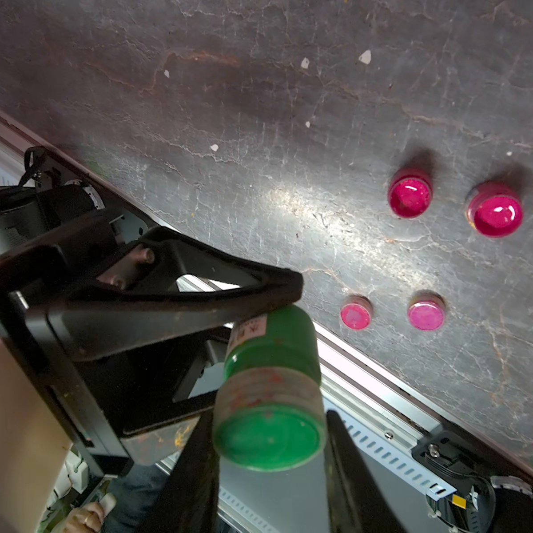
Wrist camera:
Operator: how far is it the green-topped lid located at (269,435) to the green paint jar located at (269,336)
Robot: roughly 2.6 centimeters
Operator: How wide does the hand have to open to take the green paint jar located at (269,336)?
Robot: 3.0 centimeters wide.
